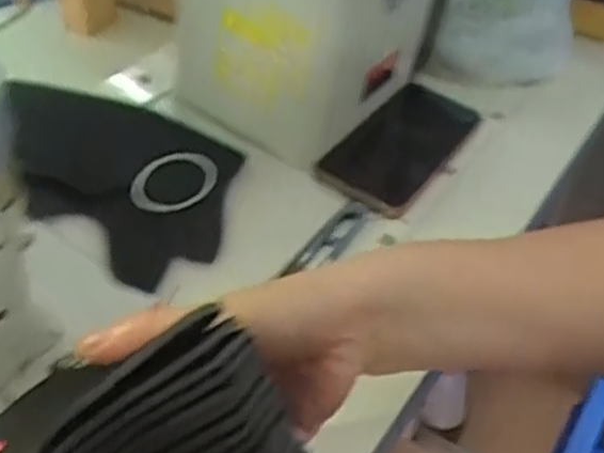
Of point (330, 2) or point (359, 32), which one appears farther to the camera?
point (359, 32)

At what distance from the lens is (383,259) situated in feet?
1.06

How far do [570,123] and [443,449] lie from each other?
1.603 ft

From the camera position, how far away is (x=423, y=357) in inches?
13.39

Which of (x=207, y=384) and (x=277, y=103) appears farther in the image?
(x=277, y=103)

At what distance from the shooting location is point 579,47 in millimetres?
734

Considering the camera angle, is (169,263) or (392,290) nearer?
(392,290)

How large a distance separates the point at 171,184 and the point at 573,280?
0.882 feet

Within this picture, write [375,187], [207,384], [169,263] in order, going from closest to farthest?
[207,384]
[169,263]
[375,187]

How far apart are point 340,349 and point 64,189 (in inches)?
9.65

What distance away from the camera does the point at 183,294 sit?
0.45 m

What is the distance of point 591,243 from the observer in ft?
1.08

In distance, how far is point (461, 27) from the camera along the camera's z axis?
0.62m

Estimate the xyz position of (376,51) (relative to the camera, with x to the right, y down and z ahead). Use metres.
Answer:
(0.060, -0.141, 0.595)

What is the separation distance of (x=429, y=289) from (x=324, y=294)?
5.3 centimetres

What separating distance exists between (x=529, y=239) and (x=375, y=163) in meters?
0.25

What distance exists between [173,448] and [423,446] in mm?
843

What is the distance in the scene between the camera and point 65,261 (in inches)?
17.48

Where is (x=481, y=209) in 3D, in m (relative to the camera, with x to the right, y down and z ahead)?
(0.165, -0.015, 0.664)

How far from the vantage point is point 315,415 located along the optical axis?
33.1 cm

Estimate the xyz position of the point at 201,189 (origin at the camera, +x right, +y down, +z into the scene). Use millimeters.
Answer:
(-67, -24, 489)

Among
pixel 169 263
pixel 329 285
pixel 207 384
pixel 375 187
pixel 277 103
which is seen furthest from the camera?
pixel 375 187

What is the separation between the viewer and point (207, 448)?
0.26 meters
